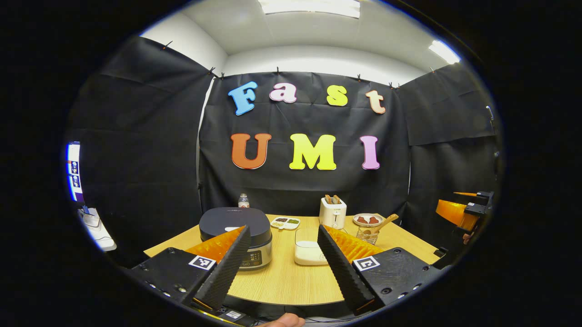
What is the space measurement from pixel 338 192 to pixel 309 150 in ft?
1.311

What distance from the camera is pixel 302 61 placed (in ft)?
3.433

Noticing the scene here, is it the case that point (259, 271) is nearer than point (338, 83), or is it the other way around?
point (259, 271)

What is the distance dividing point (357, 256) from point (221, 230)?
0.329m

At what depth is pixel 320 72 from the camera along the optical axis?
40.57 inches

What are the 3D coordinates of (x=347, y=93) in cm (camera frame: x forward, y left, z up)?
(99.4, -46.4, 66.3)

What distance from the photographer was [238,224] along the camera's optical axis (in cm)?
34.3

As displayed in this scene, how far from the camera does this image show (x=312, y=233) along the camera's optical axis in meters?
0.625

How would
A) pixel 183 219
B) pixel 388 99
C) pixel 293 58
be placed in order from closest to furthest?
pixel 183 219 < pixel 388 99 < pixel 293 58

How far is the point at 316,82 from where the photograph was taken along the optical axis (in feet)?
3.295

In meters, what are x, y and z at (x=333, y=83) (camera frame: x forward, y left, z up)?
(1.000, -0.356, 0.777)

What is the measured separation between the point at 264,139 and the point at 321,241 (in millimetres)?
950

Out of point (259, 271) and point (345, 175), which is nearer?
point (259, 271)

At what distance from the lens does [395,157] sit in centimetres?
90.3

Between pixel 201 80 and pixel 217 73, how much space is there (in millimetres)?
266

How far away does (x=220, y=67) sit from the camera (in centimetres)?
103.1

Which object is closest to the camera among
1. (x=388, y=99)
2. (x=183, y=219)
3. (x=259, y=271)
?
(x=259, y=271)

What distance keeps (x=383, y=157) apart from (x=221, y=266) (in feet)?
3.863

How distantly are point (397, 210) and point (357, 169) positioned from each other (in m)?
0.510

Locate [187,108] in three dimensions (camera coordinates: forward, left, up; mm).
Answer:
(805, 771, 482)

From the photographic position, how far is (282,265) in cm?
37.3

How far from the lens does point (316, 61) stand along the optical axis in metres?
1.043
